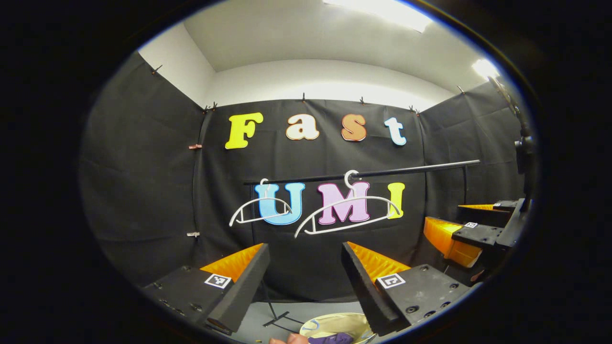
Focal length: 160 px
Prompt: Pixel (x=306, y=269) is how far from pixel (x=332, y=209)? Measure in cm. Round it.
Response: ~52 centimeters

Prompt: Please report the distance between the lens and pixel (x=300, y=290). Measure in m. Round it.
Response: ~0.85 meters

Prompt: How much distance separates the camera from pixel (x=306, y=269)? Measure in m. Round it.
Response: ~0.87 meters

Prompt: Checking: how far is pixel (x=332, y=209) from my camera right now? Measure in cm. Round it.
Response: ~91 centimeters

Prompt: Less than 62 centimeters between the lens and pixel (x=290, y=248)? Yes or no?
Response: no

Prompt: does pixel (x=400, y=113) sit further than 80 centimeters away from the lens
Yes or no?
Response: yes

